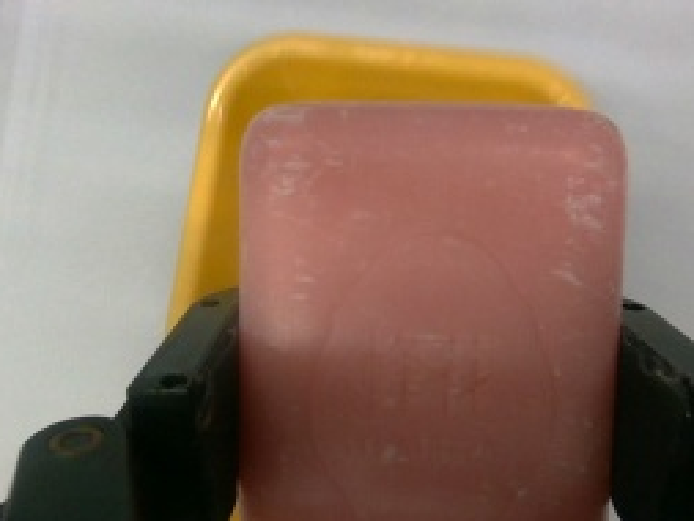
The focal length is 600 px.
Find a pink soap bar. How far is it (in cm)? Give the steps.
Pixel: (432, 215)
Edges: (242, 370), (613, 370)
Size in pixels = 613 − 242 = 371 px
True size ≈ 4.6 cm
Depth = focal length × true size ÷ size in pixels = 600 × 4.6 ÷ 371 = 7.4 cm
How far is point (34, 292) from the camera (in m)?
0.184
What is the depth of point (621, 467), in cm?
7.5
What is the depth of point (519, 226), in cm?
6.9
